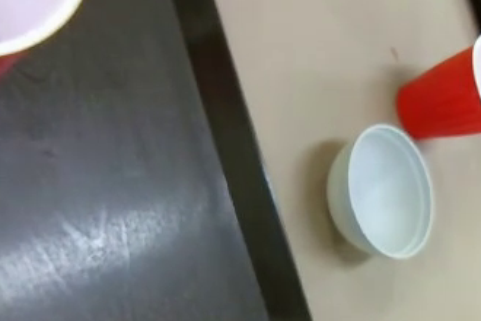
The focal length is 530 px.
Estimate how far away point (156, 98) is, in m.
0.358
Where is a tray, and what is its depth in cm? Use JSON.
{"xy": [75, 263], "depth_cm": 29.8}
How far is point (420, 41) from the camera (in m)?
0.588
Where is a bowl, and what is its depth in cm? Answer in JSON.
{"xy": [379, 190], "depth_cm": 47.4}
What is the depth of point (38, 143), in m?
0.292
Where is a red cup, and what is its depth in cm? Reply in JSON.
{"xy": [470, 95], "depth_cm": 45.1}
